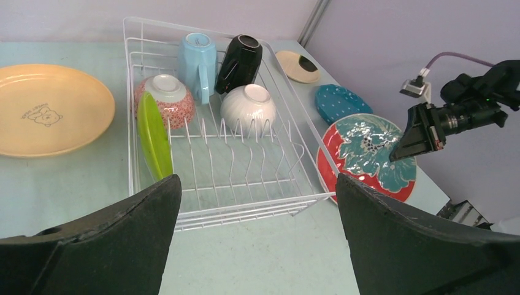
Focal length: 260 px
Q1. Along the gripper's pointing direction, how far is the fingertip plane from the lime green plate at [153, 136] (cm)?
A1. 13.5 cm

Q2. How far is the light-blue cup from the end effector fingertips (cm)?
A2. 39.7 cm

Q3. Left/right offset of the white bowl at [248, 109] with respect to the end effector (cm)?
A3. 2.3 cm left

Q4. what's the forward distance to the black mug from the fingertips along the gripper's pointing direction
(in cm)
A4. 39.4 cm

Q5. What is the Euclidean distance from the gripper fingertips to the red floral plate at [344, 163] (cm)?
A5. 44.2 cm

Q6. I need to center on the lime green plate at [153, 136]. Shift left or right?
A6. left

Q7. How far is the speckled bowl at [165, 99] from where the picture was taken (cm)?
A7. 44.9 cm

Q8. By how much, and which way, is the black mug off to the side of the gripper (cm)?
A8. 4.0 cm left

